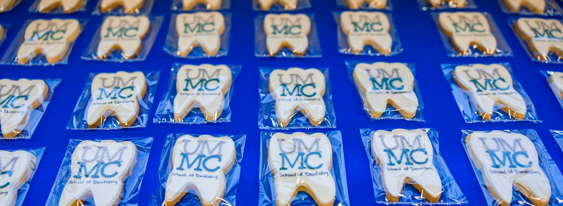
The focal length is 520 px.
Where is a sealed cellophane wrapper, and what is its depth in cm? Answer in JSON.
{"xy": [489, 93], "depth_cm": 63.1}
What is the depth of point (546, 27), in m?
0.735
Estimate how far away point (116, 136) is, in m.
0.602
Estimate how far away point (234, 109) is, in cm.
63.5
